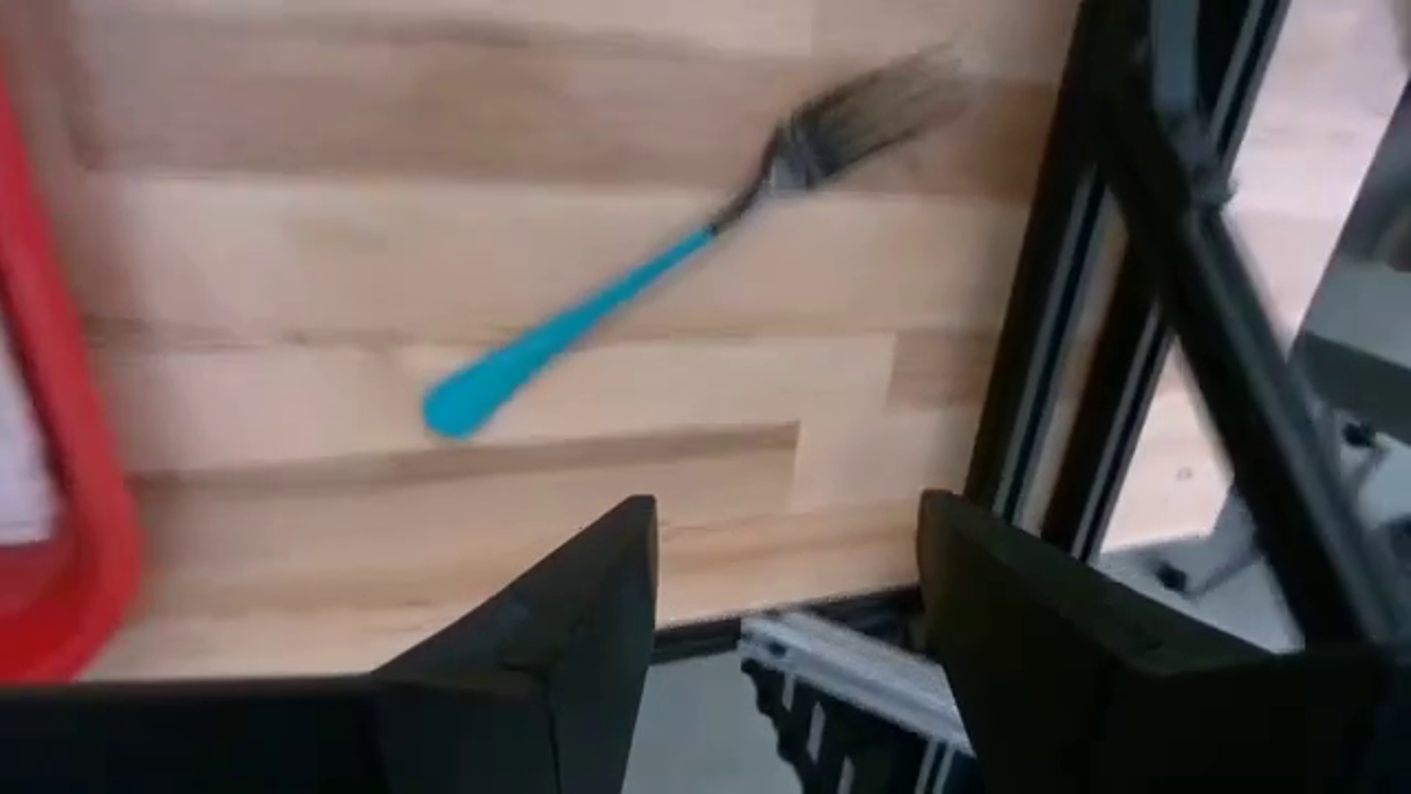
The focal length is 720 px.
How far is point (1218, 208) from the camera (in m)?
0.227
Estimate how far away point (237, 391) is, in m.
0.216
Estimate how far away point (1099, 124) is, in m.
0.254
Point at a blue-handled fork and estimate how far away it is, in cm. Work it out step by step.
Position in the image: (660, 270)
Endpoints: (424, 411), (947, 63)
Apparent size = √((947 - 424)² + (411 - 63)²) = 628 px
Real size ≈ 21.7 cm
Distance from the camera = focal length · real size / apparent size = 720 · 21.7 / 628 = 24.9 cm
